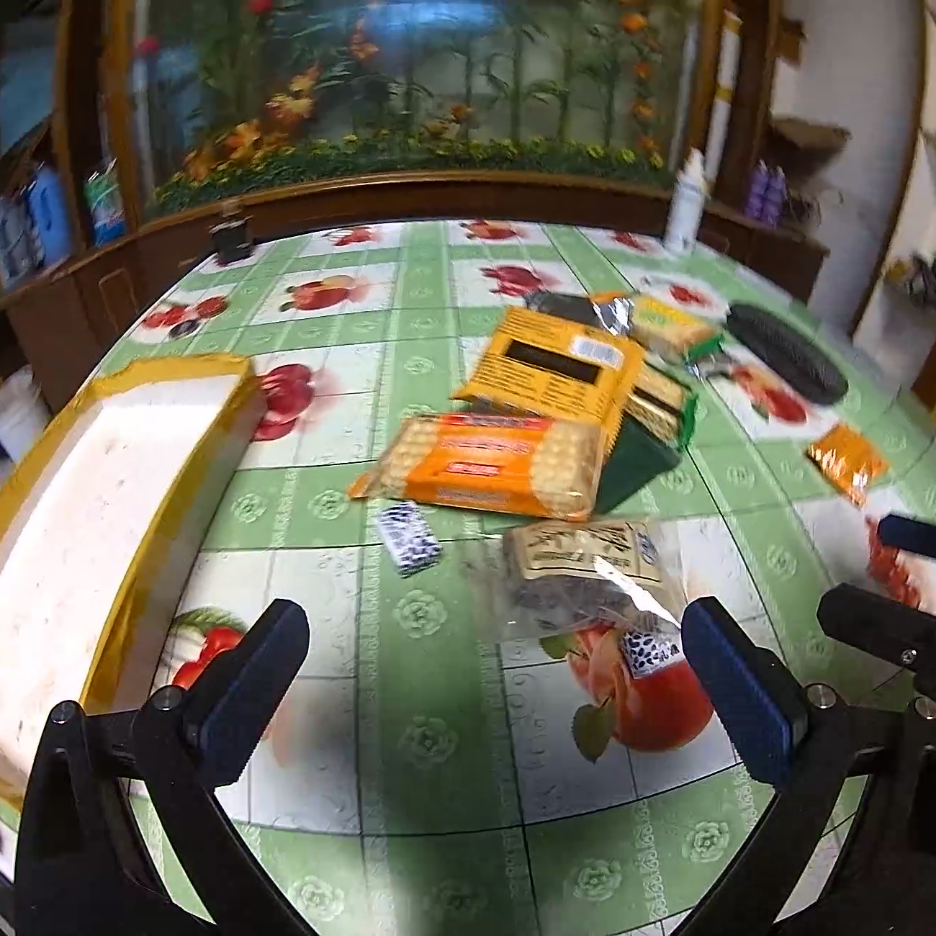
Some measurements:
Input: Placing cropped thumbnails of the orange packet at (845,456) and the orange cracker pack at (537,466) side by side in their original left-to-right order, which would be at the right end, the orange cracker pack or the orange packet at (845,456)?
Output: The orange packet
Input: If the orange packet at (845,456) were exchanged with the orange cracker pack, would the orange packet at (845,456) have to travel leftward in the camera's view?
Output: Yes
